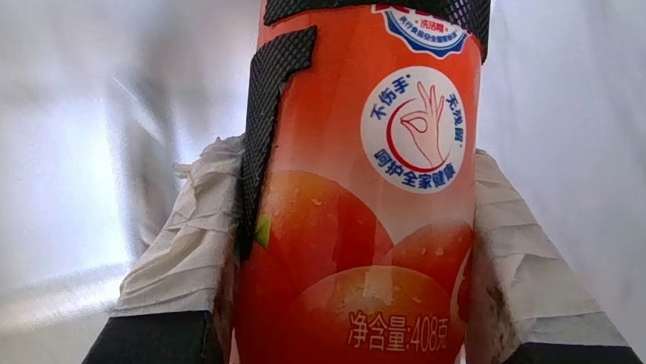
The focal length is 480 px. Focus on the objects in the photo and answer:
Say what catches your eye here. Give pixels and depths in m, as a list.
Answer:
- orange detergent bottle (362, 239): 0.098 m

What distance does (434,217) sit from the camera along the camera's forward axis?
10.1 centimetres

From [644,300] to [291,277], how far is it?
0.444 m

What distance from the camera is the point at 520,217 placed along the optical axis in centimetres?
11.1

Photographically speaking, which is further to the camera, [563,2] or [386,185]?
[563,2]

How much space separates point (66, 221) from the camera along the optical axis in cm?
47.4

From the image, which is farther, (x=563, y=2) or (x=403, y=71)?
(x=563, y=2)

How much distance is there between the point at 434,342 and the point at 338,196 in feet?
0.119

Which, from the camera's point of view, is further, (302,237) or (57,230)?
(57,230)

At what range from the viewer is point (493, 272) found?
10.0 cm

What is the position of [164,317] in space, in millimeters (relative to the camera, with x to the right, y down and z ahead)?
(-28, 24, 84)

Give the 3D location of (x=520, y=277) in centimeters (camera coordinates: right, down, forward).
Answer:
(3.9, 1.9, 9.7)

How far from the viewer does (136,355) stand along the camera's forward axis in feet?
0.253

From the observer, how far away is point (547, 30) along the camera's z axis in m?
0.465

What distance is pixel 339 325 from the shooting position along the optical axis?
9.7 cm

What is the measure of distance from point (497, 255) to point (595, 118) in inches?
15.81

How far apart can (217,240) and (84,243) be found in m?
0.463

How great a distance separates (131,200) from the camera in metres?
0.488
